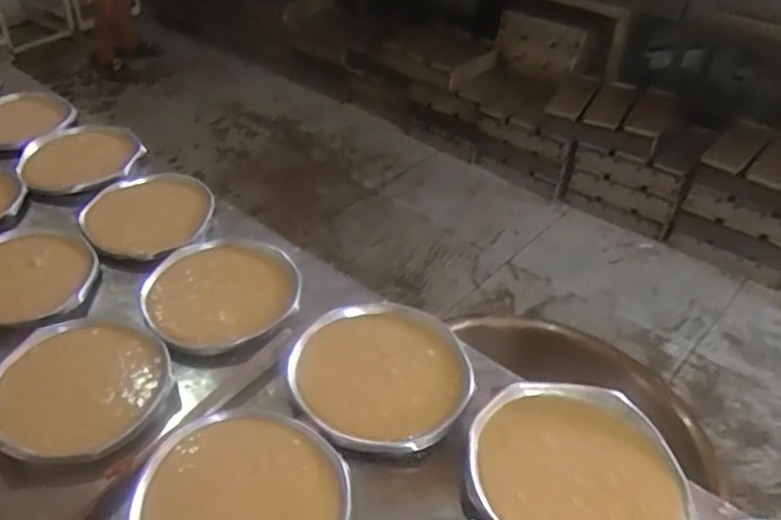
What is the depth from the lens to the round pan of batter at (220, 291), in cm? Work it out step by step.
Edge pixels: (140, 296), (299, 296)
True span across the view ≈ 20.5 cm
Span in the image = 299 − 140 = 159 px
Focal length ≈ 660 px
Depth = focal length × true span / span in the image = 660 × 20.5 / 159 = 85.1 cm
